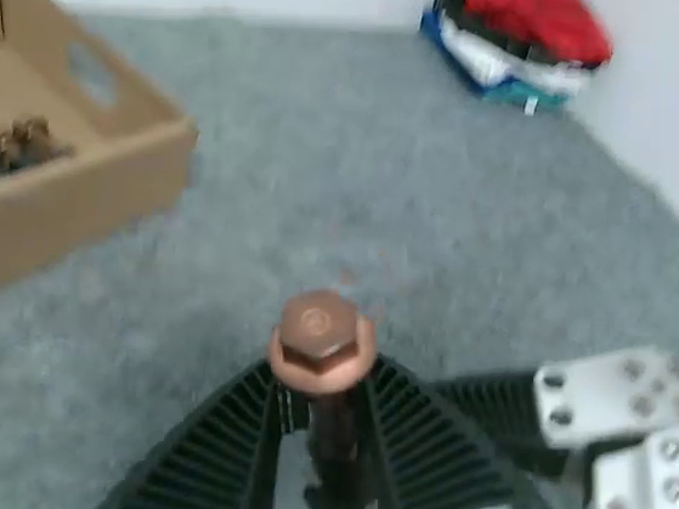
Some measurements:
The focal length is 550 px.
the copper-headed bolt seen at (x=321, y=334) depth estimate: 4 inches.
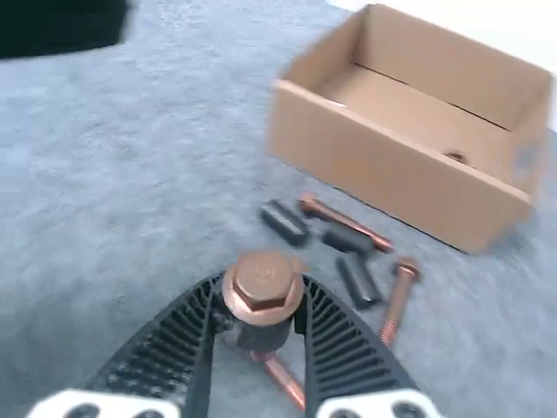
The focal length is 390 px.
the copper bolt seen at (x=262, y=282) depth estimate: 4 inches.
